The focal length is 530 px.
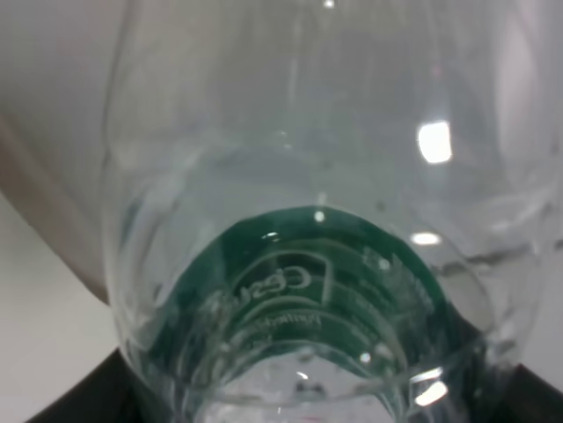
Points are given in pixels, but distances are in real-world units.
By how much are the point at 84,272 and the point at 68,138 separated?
0.227 ft

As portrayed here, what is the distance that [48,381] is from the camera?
0.246m

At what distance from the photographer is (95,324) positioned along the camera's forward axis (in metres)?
0.271

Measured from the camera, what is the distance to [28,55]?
0.826 feet

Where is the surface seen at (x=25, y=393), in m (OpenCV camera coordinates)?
(-0.114, 0.080, 0.239)

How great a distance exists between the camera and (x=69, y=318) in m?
0.263

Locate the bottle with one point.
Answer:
(298,273)

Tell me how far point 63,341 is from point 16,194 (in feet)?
0.256

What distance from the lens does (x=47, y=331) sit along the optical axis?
0.831ft

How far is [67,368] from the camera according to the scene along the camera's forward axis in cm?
25.3

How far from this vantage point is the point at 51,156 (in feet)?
0.911

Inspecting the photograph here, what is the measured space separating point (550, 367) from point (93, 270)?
251mm

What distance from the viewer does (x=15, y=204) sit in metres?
0.268

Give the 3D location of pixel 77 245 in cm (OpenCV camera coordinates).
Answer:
(-10.6, 1.6, 28.1)

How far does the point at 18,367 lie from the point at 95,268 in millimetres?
61
